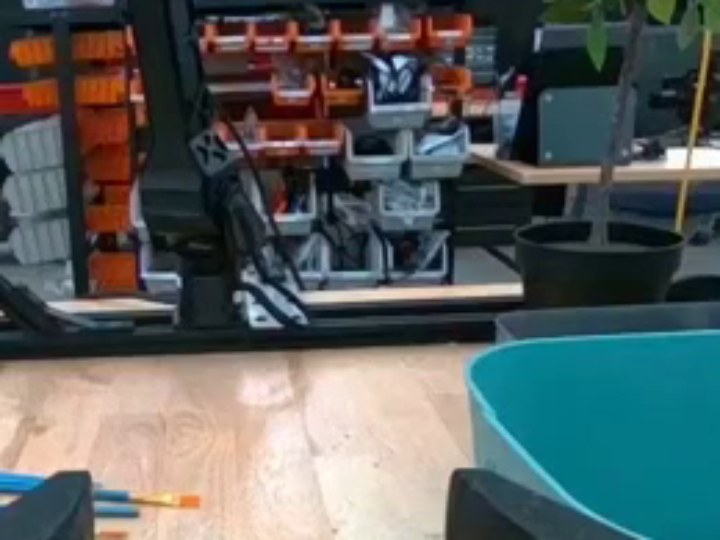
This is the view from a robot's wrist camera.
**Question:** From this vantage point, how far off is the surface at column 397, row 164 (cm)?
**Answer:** It's roughly 233.2 centimetres from the lens.

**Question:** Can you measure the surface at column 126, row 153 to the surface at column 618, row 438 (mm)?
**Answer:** It's about 2380 millimetres.

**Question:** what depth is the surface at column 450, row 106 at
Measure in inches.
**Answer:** Roughly 95.6 inches from the viewpoint.

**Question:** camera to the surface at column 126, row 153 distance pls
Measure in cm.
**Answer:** Roughly 259.9 centimetres.

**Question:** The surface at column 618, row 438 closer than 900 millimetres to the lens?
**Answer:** yep

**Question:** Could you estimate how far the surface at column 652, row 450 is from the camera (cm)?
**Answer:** Approximately 39.8 centimetres.

